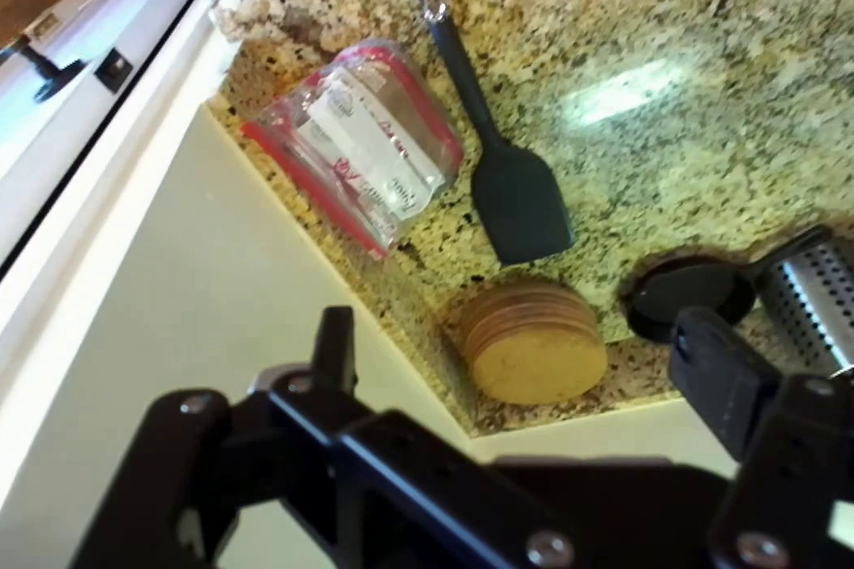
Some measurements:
What's the spatial distance between the plastic package @ [356, 132] and the small black pan @ [697, 281]? Use centimetres.
=> 48.1
How broad is the plastic package @ [356, 132]? Use centimetres.
=> 16.3
Camera distance of the small black pan @ [697, 281]? Use centimetres.
=> 74.5
Tell me the distance from the viewpoint to the black spatula @ [518, 199]. Use centimetres.
=> 65.8
What's the depth to the plastic package @ [356, 132]? Use centimetres.
=> 53.3
